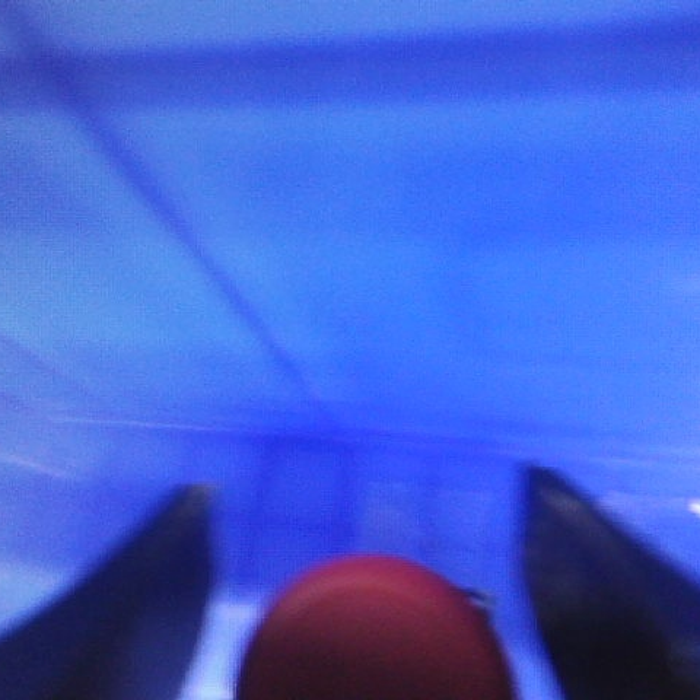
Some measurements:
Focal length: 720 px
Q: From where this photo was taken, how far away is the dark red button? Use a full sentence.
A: From the lens, the dark red button is about 3.8 inches away.
